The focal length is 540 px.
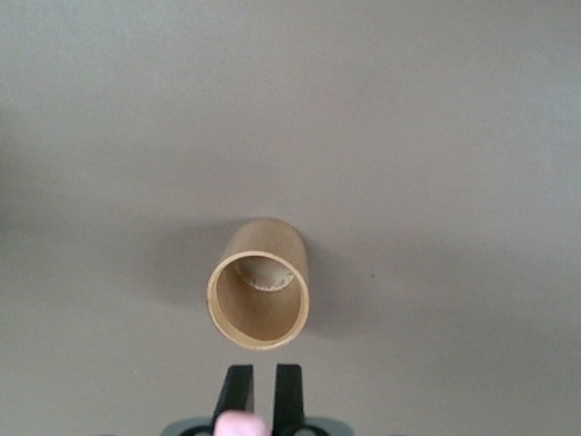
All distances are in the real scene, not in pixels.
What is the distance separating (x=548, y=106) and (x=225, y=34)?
12.21 inches

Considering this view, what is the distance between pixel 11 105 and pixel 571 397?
63.9cm

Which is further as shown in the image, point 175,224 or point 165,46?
point 175,224

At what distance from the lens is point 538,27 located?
0.483 m

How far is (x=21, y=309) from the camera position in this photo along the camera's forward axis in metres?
0.559

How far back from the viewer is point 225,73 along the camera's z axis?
1.645 feet

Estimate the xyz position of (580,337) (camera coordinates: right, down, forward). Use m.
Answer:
(0.300, 0.124, 0.552)

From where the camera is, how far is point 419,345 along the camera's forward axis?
0.558 m

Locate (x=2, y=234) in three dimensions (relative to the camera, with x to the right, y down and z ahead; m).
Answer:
(-0.287, 0.016, 0.542)

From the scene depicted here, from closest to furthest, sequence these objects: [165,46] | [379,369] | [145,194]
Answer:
[165,46] → [145,194] → [379,369]

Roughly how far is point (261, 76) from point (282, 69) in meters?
0.021

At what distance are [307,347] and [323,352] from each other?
0.017 m

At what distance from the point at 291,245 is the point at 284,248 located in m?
0.032

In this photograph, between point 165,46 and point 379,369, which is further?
point 379,369

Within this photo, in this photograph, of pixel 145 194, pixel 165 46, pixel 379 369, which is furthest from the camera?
pixel 379 369

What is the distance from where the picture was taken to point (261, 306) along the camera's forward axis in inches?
19.83

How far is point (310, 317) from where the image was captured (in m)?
0.555

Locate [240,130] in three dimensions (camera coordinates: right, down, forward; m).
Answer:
(-0.047, -0.083, 0.513)

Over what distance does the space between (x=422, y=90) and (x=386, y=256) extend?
16.5 cm

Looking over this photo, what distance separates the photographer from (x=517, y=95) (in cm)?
49.8

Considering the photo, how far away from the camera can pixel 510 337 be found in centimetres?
55.4

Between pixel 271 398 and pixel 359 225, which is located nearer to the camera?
pixel 359 225

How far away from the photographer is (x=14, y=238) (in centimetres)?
54.3
